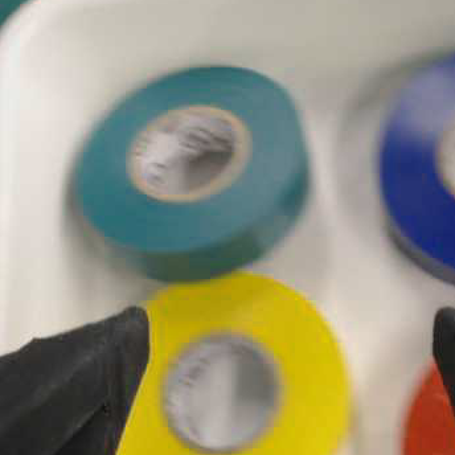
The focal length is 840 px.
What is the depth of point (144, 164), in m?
0.252
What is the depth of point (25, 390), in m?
0.114
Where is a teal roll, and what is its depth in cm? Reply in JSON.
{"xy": [192, 173], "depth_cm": 25.3}
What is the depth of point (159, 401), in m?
0.245
